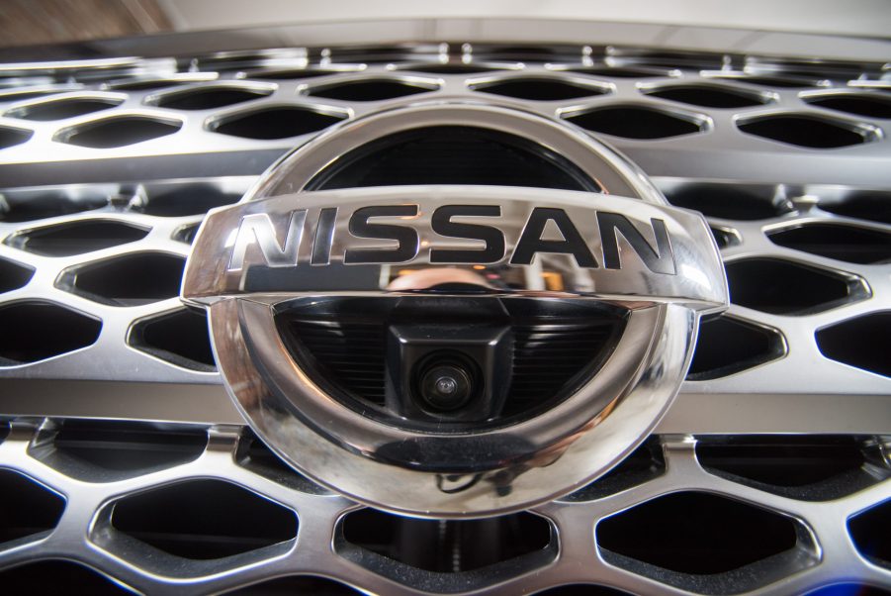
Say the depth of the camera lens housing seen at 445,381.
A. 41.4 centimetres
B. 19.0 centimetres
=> B. 19.0 centimetres
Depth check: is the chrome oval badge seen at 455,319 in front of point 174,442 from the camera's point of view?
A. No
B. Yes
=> B. Yes
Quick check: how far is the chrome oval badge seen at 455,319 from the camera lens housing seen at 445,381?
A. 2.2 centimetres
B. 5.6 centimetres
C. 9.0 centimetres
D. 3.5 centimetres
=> A. 2.2 centimetres
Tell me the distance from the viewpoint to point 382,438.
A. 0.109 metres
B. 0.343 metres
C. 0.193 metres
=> C. 0.193 metres
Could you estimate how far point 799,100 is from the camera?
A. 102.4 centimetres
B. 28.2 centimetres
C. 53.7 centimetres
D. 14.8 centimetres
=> B. 28.2 centimetres
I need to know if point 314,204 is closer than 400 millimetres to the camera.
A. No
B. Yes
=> B. Yes
